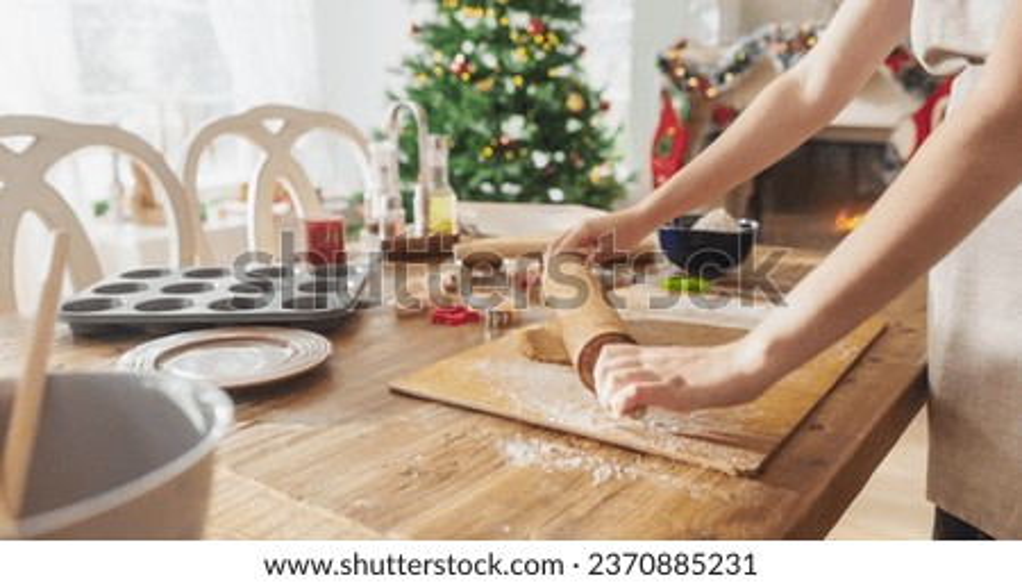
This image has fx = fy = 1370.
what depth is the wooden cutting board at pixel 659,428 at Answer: 132.3 cm
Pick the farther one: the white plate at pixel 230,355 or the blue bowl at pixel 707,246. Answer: the blue bowl
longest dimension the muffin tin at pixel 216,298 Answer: 35.8 cm
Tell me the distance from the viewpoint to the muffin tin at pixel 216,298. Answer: 163.2 cm
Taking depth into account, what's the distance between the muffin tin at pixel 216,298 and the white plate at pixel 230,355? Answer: 14.5 cm
